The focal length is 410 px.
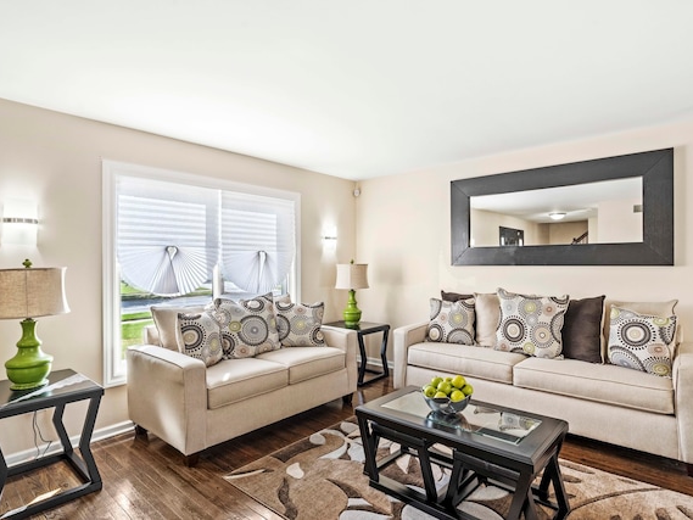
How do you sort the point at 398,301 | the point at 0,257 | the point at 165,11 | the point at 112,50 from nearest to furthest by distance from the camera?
1. the point at 165,11
2. the point at 112,50
3. the point at 0,257
4. the point at 398,301

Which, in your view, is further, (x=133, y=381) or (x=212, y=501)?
(x=133, y=381)

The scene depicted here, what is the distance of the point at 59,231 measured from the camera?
9.41 ft

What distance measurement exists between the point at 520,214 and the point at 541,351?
1363 millimetres

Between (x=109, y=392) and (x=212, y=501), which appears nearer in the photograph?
(x=212, y=501)

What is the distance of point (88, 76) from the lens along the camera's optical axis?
2.33 metres

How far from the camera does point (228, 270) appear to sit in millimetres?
3910

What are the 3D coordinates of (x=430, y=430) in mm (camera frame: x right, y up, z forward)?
(430, -872, 2070)

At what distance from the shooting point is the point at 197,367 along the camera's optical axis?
260cm

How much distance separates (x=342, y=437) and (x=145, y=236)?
223 centimetres

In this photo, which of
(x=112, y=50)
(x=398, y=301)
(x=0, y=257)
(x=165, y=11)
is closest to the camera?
(x=165, y=11)

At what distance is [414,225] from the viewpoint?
4.71 m

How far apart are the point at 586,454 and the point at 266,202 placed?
11.4ft

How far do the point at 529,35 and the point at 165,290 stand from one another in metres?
3.15

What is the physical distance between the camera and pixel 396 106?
284 centimetres

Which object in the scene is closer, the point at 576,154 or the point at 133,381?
the point at 133,381

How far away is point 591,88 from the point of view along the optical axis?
2.53 meters

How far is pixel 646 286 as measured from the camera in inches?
130

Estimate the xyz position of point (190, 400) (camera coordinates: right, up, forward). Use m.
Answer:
(-0.98, -0.88, 2.56)

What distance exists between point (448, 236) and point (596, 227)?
1397mm

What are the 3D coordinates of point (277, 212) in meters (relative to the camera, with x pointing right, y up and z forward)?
(-0.75, 0.51, 4.38)

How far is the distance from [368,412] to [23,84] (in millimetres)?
2826

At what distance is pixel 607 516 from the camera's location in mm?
2051
